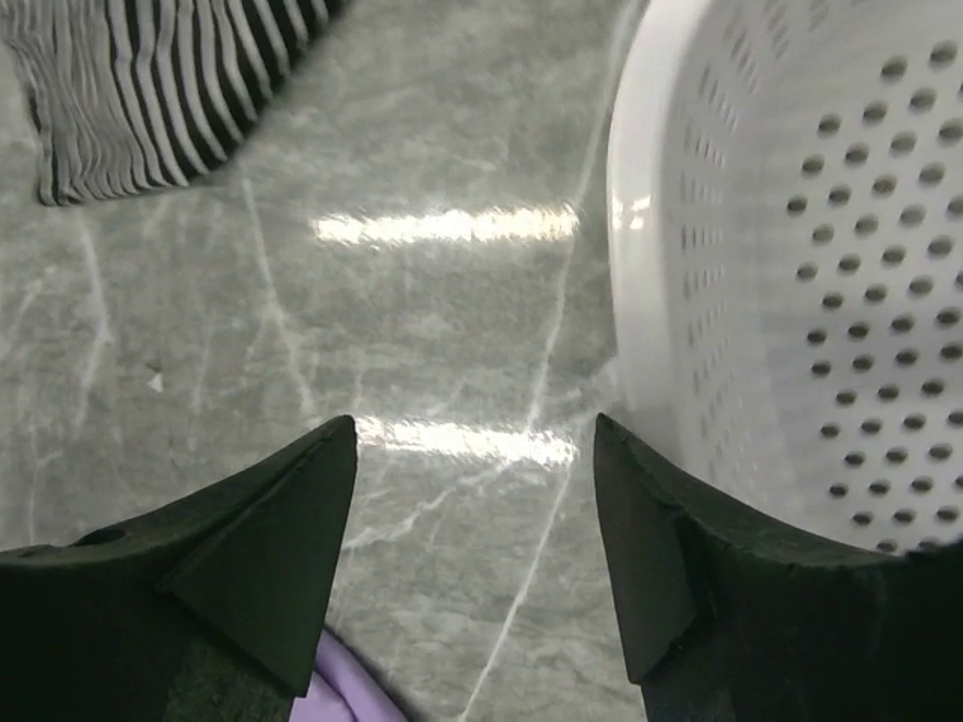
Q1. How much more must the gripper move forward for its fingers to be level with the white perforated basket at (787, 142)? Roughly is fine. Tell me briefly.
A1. 9 centimetres forward.

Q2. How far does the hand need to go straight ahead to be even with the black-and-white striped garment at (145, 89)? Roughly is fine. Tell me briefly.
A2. Still 16 centimetres.

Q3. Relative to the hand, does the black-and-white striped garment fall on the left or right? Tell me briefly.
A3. Left, as far as I can tell.

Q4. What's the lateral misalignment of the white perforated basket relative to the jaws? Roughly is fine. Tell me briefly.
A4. Just about 10 centimetres to the right.

